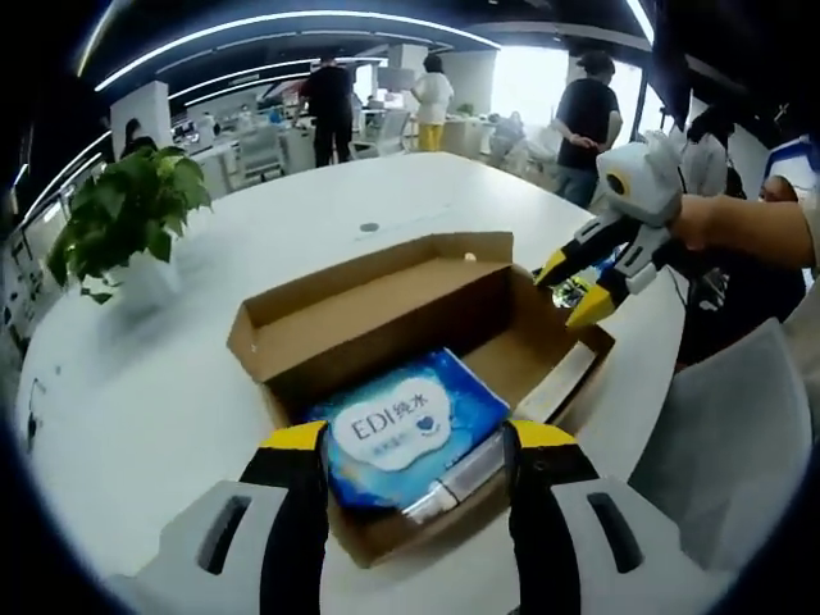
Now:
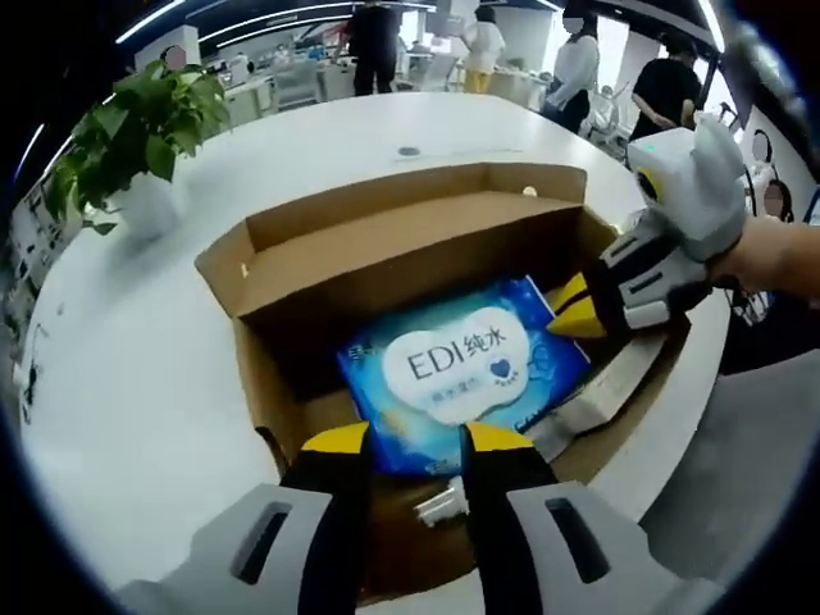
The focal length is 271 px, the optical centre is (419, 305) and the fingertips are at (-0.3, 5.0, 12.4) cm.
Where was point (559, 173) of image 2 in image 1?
[490, 239]
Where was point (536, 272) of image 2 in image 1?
[466, 334]
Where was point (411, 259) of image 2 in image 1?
[377, 330]
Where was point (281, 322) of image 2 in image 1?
[283, 389]
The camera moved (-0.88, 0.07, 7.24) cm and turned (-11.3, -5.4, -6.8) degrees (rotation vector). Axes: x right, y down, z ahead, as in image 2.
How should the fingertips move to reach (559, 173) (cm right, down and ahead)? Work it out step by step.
In image 1: (490, 239)
Lens distortion: too large to triangulate
Depth ≈ 22.6 cm
Right of the camera ≈ 14.2 cm
Down from the camera ≈ -13.4 cm
Offset = (right, down, depth) - fingertips = (14.2, -13.4, 22.6) - (-0.3, 5.0, 12.4) = (14.5, -18.4, 10.2) cm
Between the fingers? no
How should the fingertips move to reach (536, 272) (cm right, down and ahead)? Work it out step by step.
In image 1: (466, 334)
Lens distortion: too large to triangulate
Depth ≈ 24.2 cm
Right of the camera ≈ 11.2 cm
Down from the camera ≈ -3.2 cm
Offset = (right, down, depth) - fingertips = (11.2, -3.2, 24.2) - (-0.3, 5.0, 12.4) = (11.5, -8.2, 11.8) cm
Between the fingers? no
